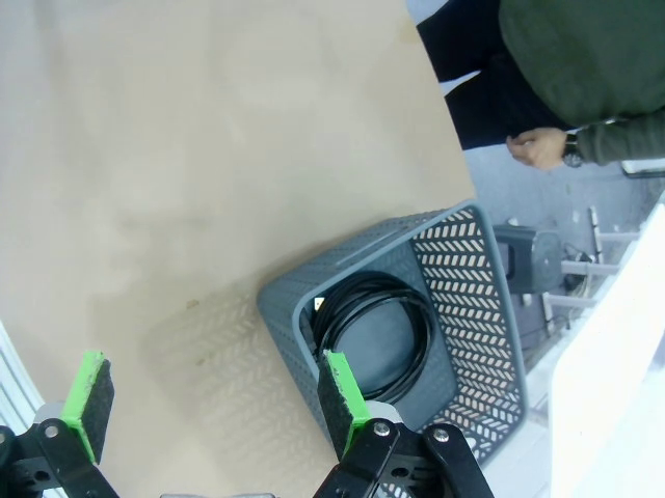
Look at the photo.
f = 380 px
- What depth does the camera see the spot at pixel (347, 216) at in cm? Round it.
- Around 37 cm.
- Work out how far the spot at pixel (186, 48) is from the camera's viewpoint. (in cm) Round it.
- Around 37 cm.
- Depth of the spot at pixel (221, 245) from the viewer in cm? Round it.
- Around 37 cm.
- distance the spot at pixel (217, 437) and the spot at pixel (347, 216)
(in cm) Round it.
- Around 27 cm.
